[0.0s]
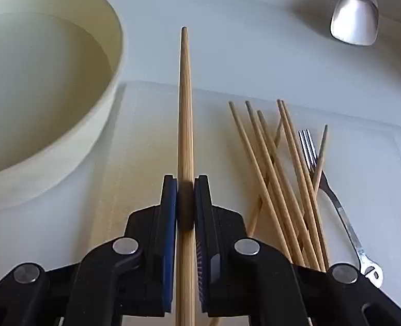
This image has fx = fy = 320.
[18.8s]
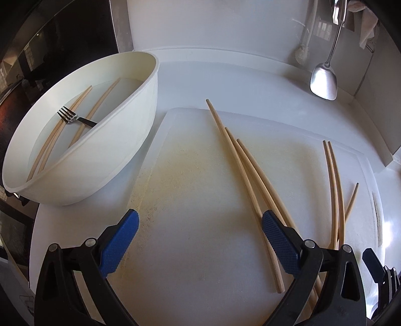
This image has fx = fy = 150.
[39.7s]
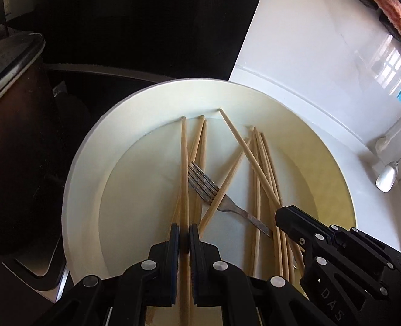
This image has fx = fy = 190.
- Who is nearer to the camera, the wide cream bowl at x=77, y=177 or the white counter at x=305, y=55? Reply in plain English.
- Of the wide cream bowl at x=77, y=177 and the white counter at x=305, y=55, the shallower in depth is the wide cream bowl.
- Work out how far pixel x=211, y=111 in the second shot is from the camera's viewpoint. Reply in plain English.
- The estimated depth of pixel x=211, y=111 in the second shot from the camera is 20.0 centimeters.
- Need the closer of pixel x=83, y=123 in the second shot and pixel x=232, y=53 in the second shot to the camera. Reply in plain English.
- Looking at pixel x=83, y=123 in the second shot and pixel x=232, y=53 in the second shot, what sits nearer the lens is pixel x=83, y=123 in the second shot.
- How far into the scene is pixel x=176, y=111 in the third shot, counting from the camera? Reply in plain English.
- Pixel x=176, y=111 in the third shot appears at a camera distance of 22.1 centimeters.
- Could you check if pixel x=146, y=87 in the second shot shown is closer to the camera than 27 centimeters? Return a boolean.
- True
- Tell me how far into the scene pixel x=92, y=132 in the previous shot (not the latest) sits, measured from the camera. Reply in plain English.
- The distance from the camera to pixel x=92, y=132 in the previous shot (not the latest) is 8.6 centimeters.
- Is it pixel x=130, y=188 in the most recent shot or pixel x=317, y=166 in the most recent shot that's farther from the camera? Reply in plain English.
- Of pixel x=130, y=188 in the most recent shot and pixel x=317, y=166 in the most recent shot, the more distant from the viewpoint is pixel x=317, y=166 in the most recent shot.
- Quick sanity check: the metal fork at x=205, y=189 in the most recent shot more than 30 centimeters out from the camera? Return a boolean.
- False
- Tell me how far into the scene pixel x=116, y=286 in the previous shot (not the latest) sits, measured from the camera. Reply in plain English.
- The camera depth at pixel x=116, y=286 in the previous shot (not the latest) is 8.8 centimeters.
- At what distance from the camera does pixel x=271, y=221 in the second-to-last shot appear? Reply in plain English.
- Pixel x=271, y=221 in the second-to-last shot appears at a camera distance of 9.1 centimeters.
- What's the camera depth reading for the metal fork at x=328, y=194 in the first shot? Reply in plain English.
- The image puts the metal fork at x=328, y=194 in the first shot at a depth of 29.3 centimeters.
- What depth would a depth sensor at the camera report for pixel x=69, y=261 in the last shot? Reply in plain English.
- The distance from the camera to pixel x=69, y=261 in the last shot is 7.7 centimeters.
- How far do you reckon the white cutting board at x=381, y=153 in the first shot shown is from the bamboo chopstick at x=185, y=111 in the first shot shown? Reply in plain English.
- As the crow flies, the white cutting board at x=381, y=153 in the first shot shown to the bamboo chopstick at x=185, y=111 in the first shot shown is 29.6 centimeters.
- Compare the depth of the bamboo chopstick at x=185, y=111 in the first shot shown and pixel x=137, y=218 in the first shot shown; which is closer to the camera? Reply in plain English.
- When the bamboo chopstick at x=185, y=111 in the first shot shown and pixel x=137, y=218 in the first shot shown are compared by distance to the camera, the closer is pixel x=137, y=218 in the first shot shown.
